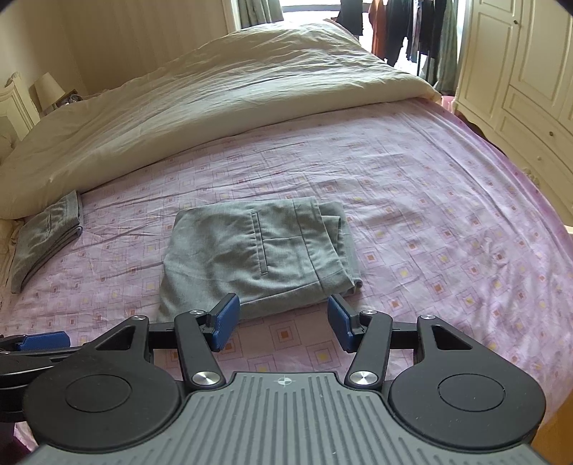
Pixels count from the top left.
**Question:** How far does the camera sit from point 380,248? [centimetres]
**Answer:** 41

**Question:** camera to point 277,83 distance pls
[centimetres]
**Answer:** 72

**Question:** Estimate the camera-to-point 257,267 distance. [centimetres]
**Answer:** 38

